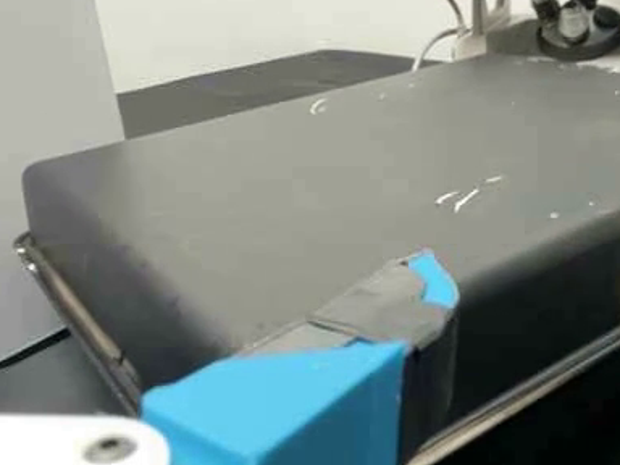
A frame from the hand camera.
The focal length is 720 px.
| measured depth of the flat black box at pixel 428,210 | 10.9 inches. |
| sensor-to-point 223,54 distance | 56.2 inches. |
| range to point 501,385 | 9.1 inches. |
